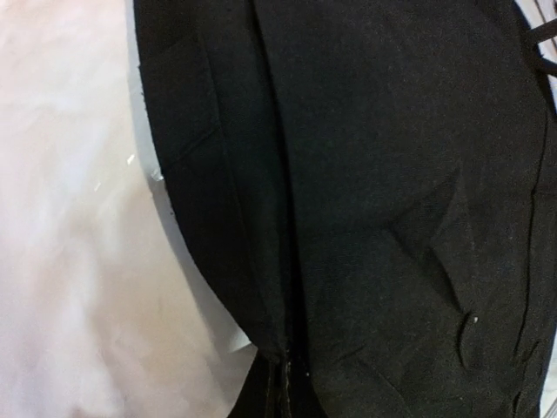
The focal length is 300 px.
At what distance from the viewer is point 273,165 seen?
0.094 meters

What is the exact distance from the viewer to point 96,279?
3.10 inches

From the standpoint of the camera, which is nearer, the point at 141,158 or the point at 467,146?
the point at 141,158

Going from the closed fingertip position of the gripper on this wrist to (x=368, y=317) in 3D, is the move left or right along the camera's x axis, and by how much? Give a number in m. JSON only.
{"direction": "right", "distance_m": 0.034}

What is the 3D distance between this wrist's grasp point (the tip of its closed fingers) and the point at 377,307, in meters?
0.041

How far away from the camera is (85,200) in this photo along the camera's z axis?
0.257 feet

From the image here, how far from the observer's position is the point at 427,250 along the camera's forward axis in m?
0.109

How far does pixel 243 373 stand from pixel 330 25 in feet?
0.428

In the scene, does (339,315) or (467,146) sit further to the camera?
(467,146)

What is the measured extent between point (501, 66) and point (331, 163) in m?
0.137

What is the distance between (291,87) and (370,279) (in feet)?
0.241

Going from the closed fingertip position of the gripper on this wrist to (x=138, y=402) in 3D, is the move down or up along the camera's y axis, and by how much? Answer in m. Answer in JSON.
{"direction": "down", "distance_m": 0.017}

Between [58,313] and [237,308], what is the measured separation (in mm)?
60

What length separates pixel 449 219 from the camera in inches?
4.42

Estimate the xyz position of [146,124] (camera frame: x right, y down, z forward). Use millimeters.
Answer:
(-41, -25, 84)

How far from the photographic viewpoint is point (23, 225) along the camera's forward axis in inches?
2.80

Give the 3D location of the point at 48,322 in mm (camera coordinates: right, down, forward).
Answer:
(-75, 39, 72)

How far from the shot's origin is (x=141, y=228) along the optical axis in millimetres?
84

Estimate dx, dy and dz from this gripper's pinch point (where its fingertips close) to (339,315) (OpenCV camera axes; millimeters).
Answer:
(22, -14, 5)

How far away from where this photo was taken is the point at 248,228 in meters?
0.090

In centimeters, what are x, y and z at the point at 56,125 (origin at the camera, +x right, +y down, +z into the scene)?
(-7.1, -2.5, 7.5)

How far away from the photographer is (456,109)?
118 millimetres

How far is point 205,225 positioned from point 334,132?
0.054 metres

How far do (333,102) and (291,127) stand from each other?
0.020 metres

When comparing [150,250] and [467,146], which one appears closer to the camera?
[150,250]
